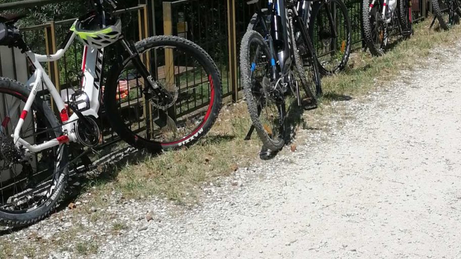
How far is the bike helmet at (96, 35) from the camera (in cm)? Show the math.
Endpoints: (70, 29), (121, 27)
True size ≈ 34.6 cm
Size in pixels = √((121 - 70)² + (29 - 27)²) = 51 px
Focal length ≈ 710 px
Distance = focal length · true size / size in pixels = 710 · 34.6 / 51 = 481.7 cm
